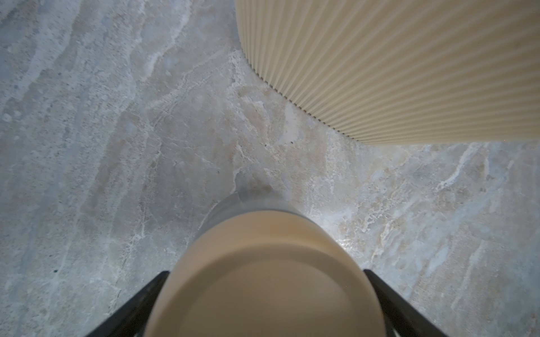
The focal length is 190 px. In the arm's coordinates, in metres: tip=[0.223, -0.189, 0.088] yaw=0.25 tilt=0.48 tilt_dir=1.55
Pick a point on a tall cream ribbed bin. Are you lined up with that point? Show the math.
Tall cream ribbed bin: pixel (413, 72)
Where the gripper would land: (254, 231)
Offset right in the image ≈ 0.055 m
Offset up in the image ≈ 0.088 m
Image right, in the arm's axes = (cos(yaw), sin(yaw)) = (cos(0.25), sin(0.25)) = (0.969, 0.247)
Image up, in the arm's axes = (-sin(yaw), cos(yaw)) = (-0.247, 0.969)
Move = offset right × image right + offset up × image up = 0.055 × (0.969, 0.247) + 0.088 × (-0.247, 0.969) = (0.032, 0.099) m
Target = tip + move = (0.223, -0.189) + (0.032, 0.099) = (0.255, -0.090) m
Length of the move = √(0.032² + 0.099²) = 0.104 m
Lined up (within 0.02 m)? 0.104 ≥ 0.02, so no
